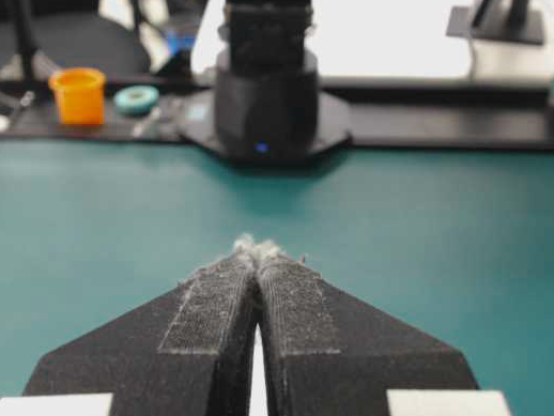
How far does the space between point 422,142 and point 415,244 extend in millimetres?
209

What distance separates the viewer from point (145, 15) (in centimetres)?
242.8

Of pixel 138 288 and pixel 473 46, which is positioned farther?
pixel 473 46

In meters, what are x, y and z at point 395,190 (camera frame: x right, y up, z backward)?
(0.127, 0.018, -0.749)

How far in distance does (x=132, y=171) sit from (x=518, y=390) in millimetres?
456

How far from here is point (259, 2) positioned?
70.9cm

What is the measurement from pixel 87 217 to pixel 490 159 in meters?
0.461

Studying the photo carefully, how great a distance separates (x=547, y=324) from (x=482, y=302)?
5.4 centimetres

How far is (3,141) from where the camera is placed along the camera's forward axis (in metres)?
0.814

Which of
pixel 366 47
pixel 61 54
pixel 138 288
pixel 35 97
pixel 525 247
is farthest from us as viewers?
pixel 61 54

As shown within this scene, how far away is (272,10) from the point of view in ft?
2.299

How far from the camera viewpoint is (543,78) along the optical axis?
101.4 centimetres

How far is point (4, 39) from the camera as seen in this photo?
1.494m

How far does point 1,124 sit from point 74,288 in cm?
37.4

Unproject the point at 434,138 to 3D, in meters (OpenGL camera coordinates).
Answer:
(0.189, 0.083, -0.840)

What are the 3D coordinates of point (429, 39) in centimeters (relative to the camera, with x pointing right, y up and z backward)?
(25.2, 28.0, -116.7)

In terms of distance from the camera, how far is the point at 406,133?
866mm

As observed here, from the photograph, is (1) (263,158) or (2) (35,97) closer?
(1) (263,158)

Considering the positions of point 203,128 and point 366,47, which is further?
point 366,47

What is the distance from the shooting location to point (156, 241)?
0.653 m

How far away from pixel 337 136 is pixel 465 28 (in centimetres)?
52.6

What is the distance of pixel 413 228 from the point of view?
68.7 centimetres

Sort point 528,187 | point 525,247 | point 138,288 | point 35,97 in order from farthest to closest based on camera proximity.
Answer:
point 35,97 > point 528,187 > point 525,247 > point 138,288
